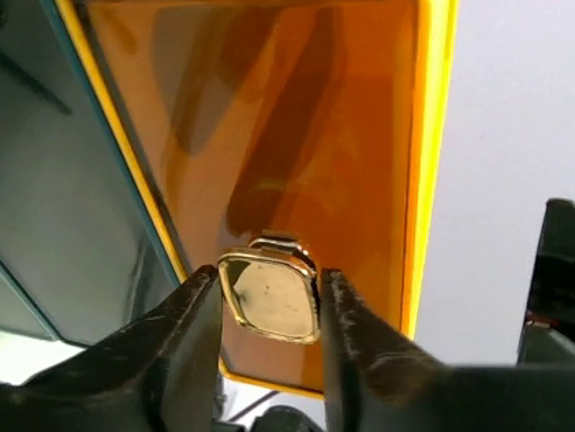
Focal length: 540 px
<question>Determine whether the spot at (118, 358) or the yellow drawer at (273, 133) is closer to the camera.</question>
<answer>The spot at (118, 358) is closer.</answer>
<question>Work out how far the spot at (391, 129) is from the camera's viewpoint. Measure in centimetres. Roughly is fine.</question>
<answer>I'd say 11 cm.</answer>
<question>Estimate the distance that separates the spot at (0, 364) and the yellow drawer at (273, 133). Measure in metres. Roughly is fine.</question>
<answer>Approximately 0.29 m.</answer>
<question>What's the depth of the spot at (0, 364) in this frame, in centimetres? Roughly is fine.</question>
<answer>Around 32 cm.</answer>
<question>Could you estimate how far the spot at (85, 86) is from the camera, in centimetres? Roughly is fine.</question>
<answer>It's 12 cm away.</answer>
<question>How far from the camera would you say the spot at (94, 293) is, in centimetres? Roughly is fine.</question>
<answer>Looks like 19 cm.</answer>
